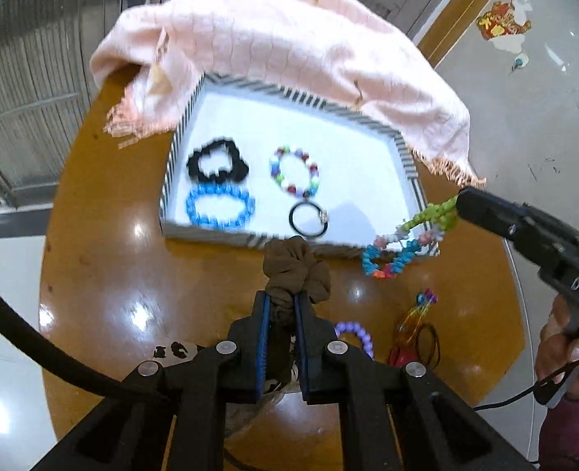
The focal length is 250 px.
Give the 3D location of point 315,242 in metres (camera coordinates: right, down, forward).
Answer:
(0.023, 0.007, 0.230)

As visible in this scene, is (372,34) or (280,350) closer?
(280,350)

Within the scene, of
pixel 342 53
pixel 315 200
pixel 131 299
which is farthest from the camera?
pixel 342 53

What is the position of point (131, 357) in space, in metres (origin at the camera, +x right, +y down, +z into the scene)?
(-0.132, 0.103, 0.165)

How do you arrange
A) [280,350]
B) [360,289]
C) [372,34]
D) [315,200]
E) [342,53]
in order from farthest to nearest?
[372,34] → [342,53] → [315,200] → [360,289] → [280,350]

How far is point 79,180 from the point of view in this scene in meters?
0.202

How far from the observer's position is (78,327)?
15.4 cm

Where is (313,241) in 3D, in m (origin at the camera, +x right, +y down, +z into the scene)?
(0.022, 0.006, 0.230)

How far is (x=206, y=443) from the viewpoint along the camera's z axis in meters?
0.040

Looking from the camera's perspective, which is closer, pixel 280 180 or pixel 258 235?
pixel 258 235

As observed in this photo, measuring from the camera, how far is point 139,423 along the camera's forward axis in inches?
1.67

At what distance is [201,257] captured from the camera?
225 mm

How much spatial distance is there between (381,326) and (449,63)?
0.821 meters

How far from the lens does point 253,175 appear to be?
277mm

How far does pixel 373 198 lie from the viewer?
33.6 centimetres

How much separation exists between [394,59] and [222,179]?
0.404m

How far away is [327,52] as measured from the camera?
314mm

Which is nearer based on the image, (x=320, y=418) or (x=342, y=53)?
(x=320, y=418)

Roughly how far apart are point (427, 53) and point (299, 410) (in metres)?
0.922

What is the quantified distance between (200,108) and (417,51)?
54.6cm

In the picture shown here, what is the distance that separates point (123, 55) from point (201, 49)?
4.44 inches

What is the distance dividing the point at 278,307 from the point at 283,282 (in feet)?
0.040

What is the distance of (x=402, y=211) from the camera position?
0.351 metres
